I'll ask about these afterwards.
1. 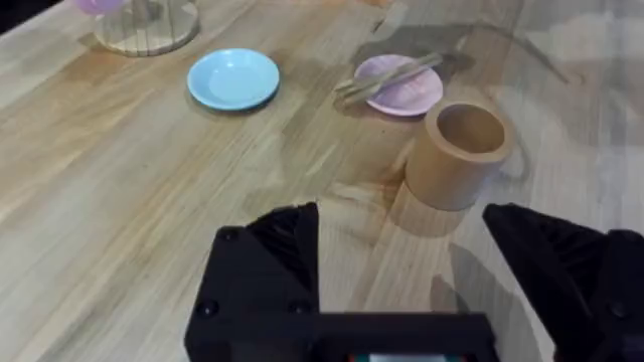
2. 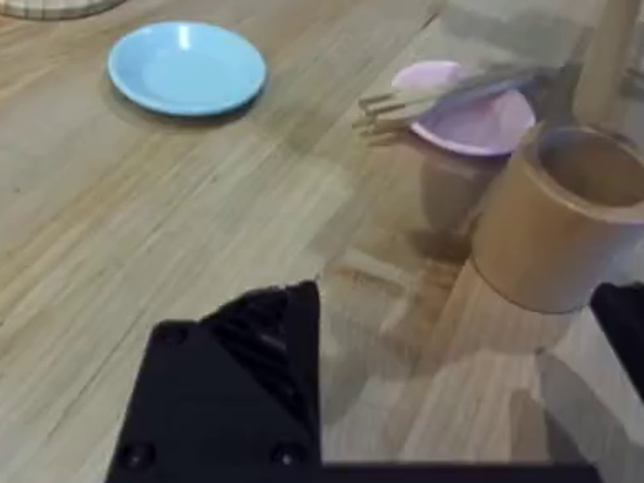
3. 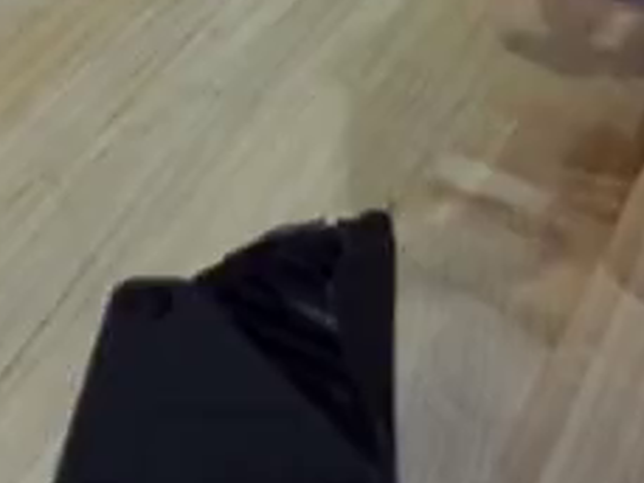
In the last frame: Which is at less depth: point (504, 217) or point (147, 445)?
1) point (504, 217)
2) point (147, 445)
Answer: 2
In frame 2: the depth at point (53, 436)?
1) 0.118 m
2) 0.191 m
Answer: 2
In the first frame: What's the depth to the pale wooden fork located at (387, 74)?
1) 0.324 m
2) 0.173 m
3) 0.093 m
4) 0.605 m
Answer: 1
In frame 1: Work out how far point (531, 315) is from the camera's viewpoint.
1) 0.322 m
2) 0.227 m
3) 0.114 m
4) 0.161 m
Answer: 2
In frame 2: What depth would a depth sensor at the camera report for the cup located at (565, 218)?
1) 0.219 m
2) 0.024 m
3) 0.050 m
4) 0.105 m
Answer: 1
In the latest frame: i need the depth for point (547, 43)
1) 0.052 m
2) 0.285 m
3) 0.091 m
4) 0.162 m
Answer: 2
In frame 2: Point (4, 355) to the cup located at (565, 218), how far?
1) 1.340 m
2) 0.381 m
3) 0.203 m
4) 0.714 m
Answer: 3
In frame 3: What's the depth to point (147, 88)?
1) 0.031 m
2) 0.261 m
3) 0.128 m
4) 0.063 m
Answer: 2
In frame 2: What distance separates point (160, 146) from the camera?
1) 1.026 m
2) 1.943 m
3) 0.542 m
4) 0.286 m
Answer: 4
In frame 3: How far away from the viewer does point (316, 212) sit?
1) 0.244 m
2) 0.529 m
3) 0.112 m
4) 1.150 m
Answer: 1
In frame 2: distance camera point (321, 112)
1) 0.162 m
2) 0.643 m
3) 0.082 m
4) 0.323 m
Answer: 4
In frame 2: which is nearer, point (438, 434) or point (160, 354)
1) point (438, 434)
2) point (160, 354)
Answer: 2
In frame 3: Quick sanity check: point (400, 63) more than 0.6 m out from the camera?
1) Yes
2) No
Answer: 2
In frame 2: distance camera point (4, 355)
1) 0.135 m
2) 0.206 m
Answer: 2
